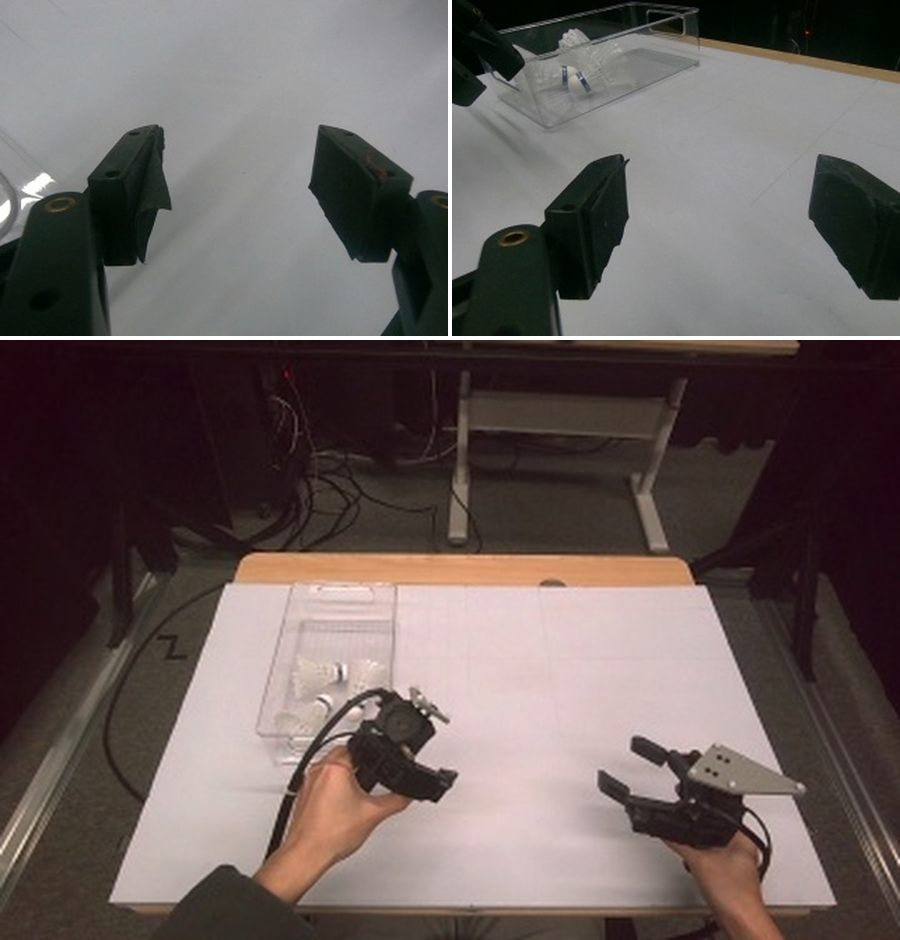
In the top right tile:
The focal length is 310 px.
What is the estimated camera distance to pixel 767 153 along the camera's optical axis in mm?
265

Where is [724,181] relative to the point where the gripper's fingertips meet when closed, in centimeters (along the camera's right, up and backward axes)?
(2.3, -0.4, -12.9)

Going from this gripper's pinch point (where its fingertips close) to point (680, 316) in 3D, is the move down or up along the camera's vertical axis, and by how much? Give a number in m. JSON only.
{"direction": "down", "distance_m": 0.071}

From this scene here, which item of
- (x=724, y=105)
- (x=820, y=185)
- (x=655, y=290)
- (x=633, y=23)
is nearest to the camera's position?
(x=820, y=185)

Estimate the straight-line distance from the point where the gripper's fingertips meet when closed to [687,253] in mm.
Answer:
90

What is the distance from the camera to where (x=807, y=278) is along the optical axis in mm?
168

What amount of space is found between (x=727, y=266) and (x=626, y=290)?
0.195ft

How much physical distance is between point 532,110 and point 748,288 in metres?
0.287

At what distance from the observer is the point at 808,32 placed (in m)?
1.611

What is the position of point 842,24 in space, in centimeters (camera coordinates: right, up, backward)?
(79.1, 68.5, -139.4)

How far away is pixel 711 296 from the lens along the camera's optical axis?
16.5 cm

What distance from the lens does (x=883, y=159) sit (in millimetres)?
244

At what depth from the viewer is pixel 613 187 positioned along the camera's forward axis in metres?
0.089

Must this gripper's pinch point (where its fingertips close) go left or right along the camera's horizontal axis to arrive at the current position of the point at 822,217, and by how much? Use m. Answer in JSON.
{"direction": "right", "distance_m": 0.029}

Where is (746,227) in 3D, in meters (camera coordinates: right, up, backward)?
(0.047, -0.040, -0.201)

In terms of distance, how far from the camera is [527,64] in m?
0.291

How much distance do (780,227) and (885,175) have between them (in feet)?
0.346

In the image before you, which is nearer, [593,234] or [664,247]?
[593,234]

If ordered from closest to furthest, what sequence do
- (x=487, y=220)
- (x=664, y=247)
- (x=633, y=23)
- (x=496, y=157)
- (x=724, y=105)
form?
1. (x=664, y=247)
2. (x=487, y=220)
3. (x=496, y=157)
4. (x=724, y=105)
5. (x=633, y=23)

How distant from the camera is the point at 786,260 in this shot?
178mm

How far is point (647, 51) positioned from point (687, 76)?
0.072 meters

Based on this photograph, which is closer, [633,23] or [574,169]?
[574,169]

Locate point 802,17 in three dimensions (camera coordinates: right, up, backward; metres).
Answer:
(0.693, 0.823, -1.613)

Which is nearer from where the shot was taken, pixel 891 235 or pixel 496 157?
pixel 891 235

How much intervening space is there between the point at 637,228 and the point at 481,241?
0.106m

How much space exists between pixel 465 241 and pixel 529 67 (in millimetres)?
163

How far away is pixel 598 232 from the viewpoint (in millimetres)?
78
